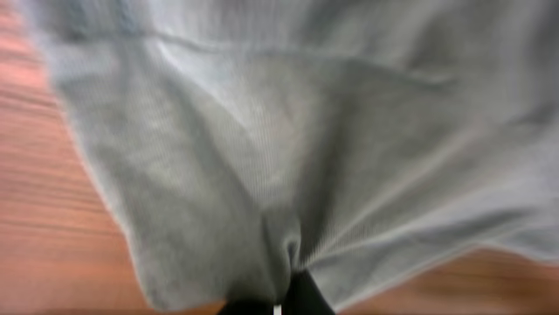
The distance between the lens and the spot at pixel (x=250, y=34) is 68 millimetres.
The distance between the lens and the spot at pixel (x=312, y=155) is 98 millimetres.
The distance between the lens and the spot at pixel (x=519, y=38) is 74 millimetres.
The distance between the lens and the spot at pixel (x=113, y=105) is 80 millimetres.
